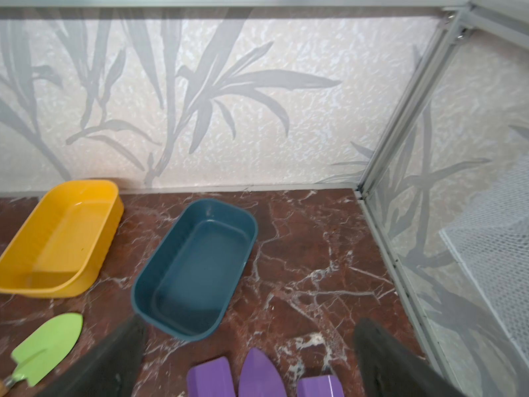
What planar move lines the claw up with the purple-bladed shovel at (209, 378), no forward motion? Use a full sentence.
In the plane normal to the approach direction, the tool must move to align with the purple-bladed shovel at (209, 378) by 6.2cm to the left and 30.4cm down.
To line the hand up with the small purple plastic shovel at (259, 382), how far left or right, and how far up or down? Use a full sentence.
Aligning the claw with the small purple plastic shovel at (259, 382) in the tool frame takes 1.8cm to the right and 29.8cm down.
the depth at the purple-bladed shovel at (209, 378)? Use a full sentence.
Relative to the camera, the purple-bladed shovel at (209, 378) sits at a depth of 35.1cm.
Would the small purple plastic shovel at (259, 382) remain out ahead of the end effector after it moves 7cm forward? (Y/N)
Y.
